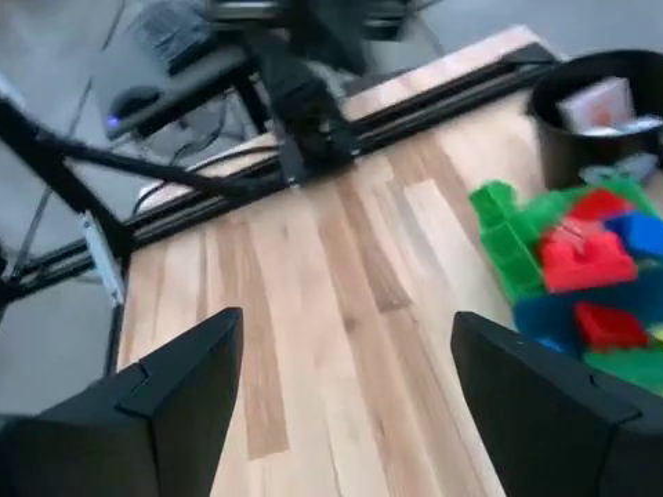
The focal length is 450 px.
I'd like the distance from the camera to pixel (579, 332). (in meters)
0.416 m

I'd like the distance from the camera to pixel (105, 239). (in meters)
0.713 m

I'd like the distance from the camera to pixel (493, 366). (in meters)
0.088 m

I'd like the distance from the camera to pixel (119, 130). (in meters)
0.939 m

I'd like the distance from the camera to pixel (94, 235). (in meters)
0.676 m

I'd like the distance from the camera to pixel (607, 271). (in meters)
0.377 m

